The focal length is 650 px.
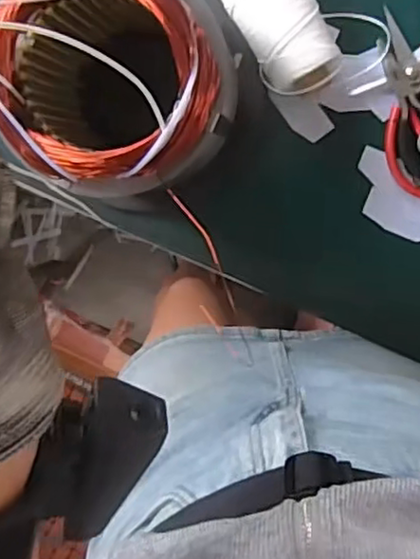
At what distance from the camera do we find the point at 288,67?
1.605ft

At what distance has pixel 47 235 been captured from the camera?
130.6 cm

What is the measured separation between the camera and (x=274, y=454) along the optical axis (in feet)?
1.332

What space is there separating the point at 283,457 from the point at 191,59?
0.800 ft

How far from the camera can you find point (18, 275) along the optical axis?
227 millimetres

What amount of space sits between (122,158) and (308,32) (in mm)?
197

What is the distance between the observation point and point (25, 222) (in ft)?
4.249

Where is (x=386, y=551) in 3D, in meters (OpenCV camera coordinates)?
(0.077, 0.116, 0.289)

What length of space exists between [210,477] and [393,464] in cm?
11.2

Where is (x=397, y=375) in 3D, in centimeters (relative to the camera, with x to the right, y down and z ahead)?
(16.0, 8.0, 55.4)

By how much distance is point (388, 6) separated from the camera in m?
0.517

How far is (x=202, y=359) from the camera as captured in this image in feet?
2.047

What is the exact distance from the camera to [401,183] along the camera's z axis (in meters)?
0.534

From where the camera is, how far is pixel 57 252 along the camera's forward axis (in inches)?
51.63

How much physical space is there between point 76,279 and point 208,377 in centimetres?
75.8

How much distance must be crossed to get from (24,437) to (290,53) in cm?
37.2

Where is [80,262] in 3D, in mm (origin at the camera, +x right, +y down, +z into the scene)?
(-250, -37, 1297)
